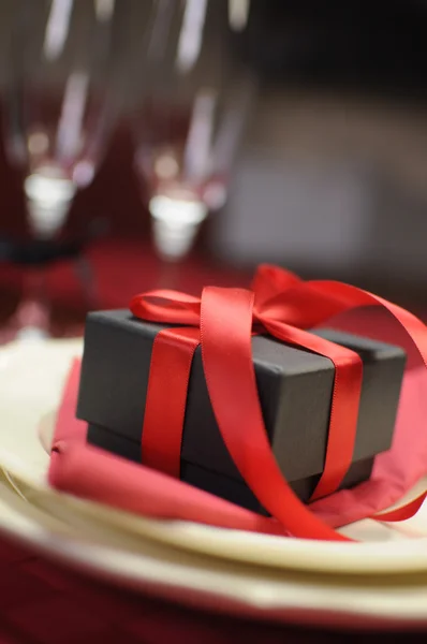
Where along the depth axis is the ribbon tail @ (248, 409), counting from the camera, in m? approximately 0.347m
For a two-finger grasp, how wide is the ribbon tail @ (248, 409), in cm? approximately 1.3cm
